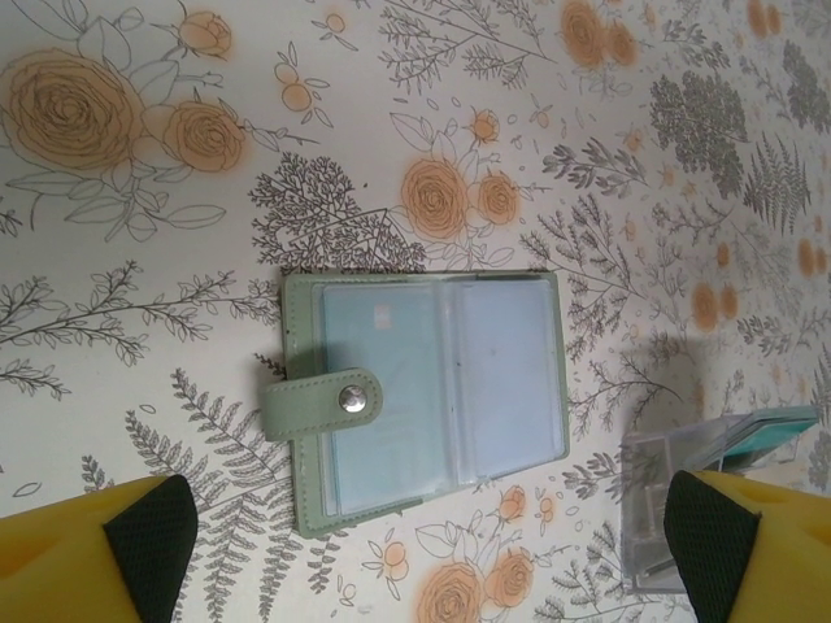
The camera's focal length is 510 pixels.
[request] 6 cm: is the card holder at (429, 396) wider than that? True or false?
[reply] True
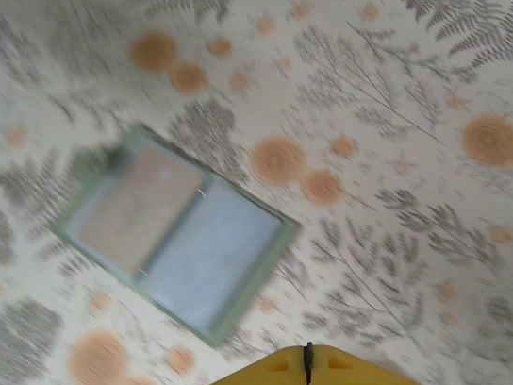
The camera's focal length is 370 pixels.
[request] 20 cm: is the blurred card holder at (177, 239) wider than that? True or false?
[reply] False
